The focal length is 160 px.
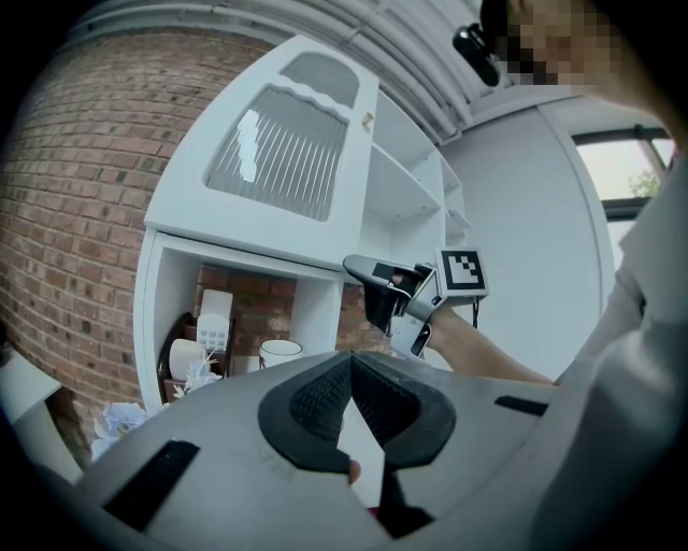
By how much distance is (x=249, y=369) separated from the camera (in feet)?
1.055

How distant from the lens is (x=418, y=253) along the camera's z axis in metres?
0.598

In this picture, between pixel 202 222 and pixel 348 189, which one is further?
pixel 348 189

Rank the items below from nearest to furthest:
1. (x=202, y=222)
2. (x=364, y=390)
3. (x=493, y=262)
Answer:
1. (x=364, y=390)
2. (x=202, y=222)
3. (x=493, y=262)

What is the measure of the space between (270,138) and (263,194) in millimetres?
101

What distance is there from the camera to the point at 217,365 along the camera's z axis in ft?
0.517

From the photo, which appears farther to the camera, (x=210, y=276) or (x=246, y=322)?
(x=246, y=322)

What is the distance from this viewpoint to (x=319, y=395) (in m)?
0.073

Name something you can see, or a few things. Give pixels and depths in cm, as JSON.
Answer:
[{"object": "door", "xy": [281, 150], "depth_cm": 20.2}]

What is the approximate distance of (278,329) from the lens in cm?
49.3

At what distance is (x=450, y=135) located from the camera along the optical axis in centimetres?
94.8

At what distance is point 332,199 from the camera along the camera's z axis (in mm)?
242

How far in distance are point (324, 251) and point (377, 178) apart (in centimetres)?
36.3

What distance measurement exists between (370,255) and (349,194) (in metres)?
0.384

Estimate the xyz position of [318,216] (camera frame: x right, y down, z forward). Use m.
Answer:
(-0.042, -0.083, 0.231)

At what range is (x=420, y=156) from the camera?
0.638m

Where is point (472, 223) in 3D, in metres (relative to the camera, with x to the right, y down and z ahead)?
(0.863, -0.341, 0.932)

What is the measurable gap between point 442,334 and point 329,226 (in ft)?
0.702
